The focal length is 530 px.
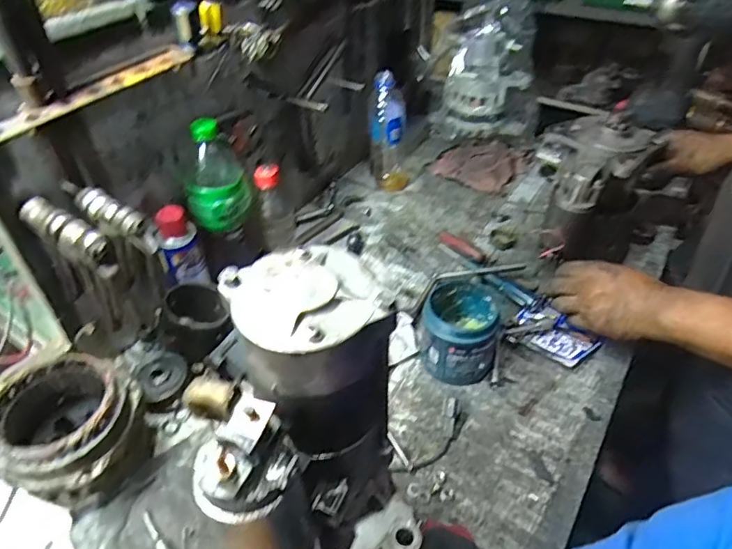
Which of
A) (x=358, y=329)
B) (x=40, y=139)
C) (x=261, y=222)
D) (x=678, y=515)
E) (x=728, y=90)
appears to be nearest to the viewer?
(x=358, y=329)

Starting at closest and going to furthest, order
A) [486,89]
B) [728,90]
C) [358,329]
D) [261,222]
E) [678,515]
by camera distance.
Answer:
[358,329] < [678,515] < [261,222] < [486,89] < [728,90]

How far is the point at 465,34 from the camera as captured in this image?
1004 millimetres

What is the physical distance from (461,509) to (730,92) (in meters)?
1.31

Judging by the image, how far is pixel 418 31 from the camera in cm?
105.6

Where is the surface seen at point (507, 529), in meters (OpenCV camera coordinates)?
(0.144, 0.260, 0.539)

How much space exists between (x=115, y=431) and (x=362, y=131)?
0.66 m

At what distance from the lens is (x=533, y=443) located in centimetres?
61.0

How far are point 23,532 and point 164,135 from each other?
0.46m

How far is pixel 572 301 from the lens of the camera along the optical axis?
2.205 ft

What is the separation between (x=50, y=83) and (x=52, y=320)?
0.909 feet

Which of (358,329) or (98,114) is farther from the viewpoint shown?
(98,114)

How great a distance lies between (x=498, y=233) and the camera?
0.87 meters

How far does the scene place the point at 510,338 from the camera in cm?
71.1

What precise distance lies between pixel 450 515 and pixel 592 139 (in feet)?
1.63

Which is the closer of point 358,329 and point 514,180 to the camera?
point 358,329

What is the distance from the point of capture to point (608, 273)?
2.128ft

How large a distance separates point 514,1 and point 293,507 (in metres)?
0.96

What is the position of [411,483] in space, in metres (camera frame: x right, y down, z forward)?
(0.050, 0.227, 0.574)

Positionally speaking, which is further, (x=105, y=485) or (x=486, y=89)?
(x=486, y=89)

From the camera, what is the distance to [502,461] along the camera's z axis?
59.3 centimetres

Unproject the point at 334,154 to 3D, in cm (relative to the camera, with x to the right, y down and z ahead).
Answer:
(-5.9, -22.5, 98.9)

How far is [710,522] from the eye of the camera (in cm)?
29.3
